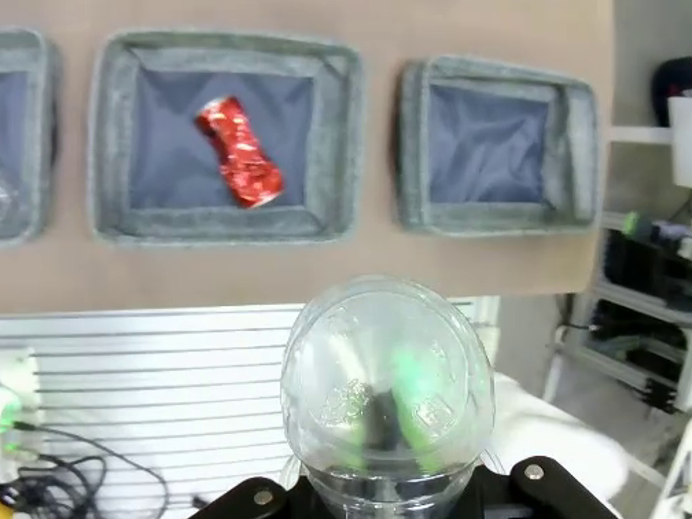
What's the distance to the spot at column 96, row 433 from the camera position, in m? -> Around 0.696 m.
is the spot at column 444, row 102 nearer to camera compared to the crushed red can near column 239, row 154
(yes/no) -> No.
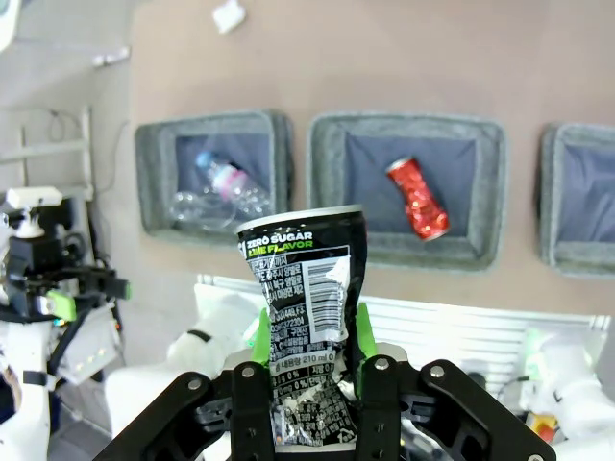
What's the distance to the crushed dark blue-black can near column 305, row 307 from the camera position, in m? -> Around 0.114 m.
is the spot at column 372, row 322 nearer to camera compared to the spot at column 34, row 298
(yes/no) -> No.
